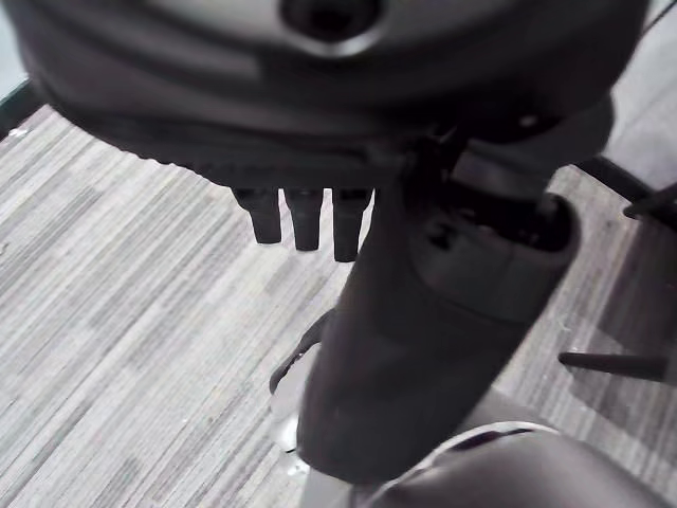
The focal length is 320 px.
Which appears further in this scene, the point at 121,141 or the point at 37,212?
the point at 37,212

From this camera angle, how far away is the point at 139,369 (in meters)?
0.55

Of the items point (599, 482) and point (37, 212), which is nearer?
point (599, 482)

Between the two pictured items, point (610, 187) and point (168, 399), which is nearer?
point (168, 399)

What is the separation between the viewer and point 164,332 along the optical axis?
57.4cm

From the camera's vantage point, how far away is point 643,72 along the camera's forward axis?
0.56 m

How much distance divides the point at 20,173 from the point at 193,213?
1.166 ft

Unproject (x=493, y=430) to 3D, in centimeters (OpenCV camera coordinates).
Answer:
(4.4, 4.7, 9.0)

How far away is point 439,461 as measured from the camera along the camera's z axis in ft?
0.28

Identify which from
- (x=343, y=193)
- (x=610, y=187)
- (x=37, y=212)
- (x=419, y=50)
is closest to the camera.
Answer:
(x=419, y=50)

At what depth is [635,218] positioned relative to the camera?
29.01 inches

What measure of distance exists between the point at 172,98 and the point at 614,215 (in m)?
0.95

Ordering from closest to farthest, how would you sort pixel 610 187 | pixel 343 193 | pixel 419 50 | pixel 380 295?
pixel 419 50 < pixel 380 295 < pixel 343 193 < pixel 610 187

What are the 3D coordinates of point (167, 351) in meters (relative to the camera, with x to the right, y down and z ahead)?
(-0.307, 0.156, 0.566)

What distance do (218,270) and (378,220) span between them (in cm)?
60.1

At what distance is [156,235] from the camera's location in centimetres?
62.2

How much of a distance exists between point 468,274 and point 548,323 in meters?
0.73

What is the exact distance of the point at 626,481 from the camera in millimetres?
74

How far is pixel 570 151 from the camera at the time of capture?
4.8cm

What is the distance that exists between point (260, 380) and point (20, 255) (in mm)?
509

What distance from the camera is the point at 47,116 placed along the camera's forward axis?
66.4 centimetres

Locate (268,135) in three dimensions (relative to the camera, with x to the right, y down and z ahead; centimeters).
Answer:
(-1.1, -2.0, 4.9)

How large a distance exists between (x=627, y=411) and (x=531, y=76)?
2.795ft
